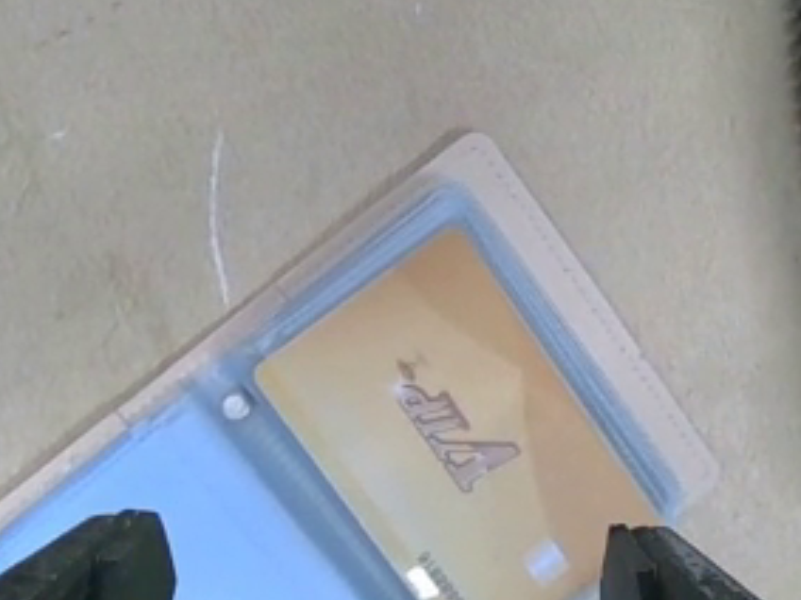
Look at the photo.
From the viewpoint of this photo, the orange-tan VIP card at (431, 408) is 0.268m away.
A gripper closing on the orange-tan VIP card at (431, 408) needs an opening of about 0.055m.
The longest measurement of the orange-tan VIP card at (431, 408) is around 0.085m.
